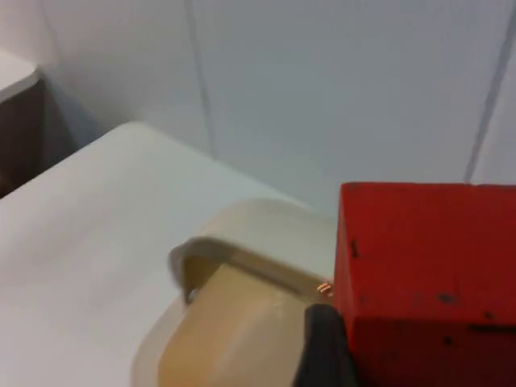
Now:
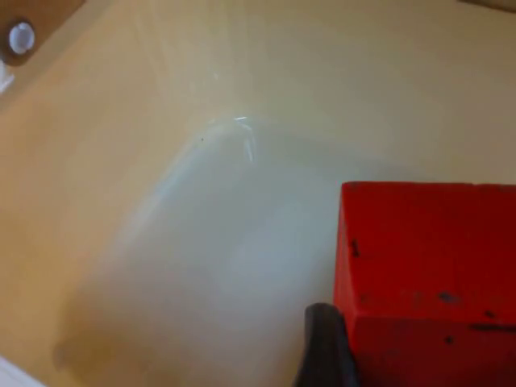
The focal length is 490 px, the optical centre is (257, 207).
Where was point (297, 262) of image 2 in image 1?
out of view
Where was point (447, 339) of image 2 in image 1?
on the gripper
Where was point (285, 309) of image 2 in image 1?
out of view
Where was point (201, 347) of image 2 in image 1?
out of view
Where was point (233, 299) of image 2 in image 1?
out of view
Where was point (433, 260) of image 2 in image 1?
on the gripper
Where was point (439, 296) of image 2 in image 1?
on the gripper
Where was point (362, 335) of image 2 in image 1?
on the gripper
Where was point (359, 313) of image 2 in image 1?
on the gripper
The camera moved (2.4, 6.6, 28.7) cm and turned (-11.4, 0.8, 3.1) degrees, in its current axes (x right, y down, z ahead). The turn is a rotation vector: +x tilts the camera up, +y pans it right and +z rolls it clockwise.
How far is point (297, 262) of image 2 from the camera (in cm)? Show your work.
In image 1: out of view, so can't triangulate
Estimated depth ~ 30.5 cm
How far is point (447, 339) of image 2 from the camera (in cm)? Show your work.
In image 1: it moves with the camera, so can't triangulate
Estimated depth ~ 9.4 cm
